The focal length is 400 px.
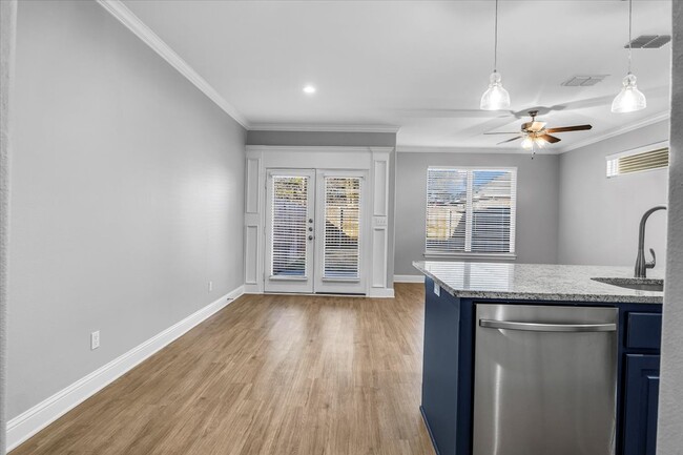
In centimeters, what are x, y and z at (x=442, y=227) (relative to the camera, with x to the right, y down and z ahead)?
(204, 0, 804)

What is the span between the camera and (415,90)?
4582 mm

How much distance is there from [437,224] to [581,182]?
2.62 meters

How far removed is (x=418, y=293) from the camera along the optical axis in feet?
22.2

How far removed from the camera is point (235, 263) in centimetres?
592

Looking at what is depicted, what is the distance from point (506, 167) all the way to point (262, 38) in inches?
239

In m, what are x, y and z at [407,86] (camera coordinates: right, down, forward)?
(0.73, -1.56, 4.44)

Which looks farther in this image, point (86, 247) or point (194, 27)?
point (194, 27)

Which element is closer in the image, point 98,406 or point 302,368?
point 98,406

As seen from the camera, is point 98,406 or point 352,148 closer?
point 98,406

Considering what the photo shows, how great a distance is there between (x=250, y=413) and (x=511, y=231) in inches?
272

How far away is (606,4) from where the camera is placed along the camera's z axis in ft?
8.96

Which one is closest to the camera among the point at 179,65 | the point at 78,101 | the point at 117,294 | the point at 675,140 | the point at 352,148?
the point at 675,140

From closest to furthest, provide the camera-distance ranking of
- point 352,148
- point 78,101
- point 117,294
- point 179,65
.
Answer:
point 78,101, point 117,294, point 179,65, point 352,148

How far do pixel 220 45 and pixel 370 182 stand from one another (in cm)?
323

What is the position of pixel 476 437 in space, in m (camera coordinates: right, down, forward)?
(0.55, 0.86, 1.64)

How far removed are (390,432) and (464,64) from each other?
10.7 feet

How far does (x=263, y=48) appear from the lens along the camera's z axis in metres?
3.54

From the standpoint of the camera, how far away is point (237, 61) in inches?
152

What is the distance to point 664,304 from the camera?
0.47 m

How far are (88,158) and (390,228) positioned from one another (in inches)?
175

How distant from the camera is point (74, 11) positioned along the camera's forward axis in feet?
7.89

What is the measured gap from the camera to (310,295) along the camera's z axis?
247 inches
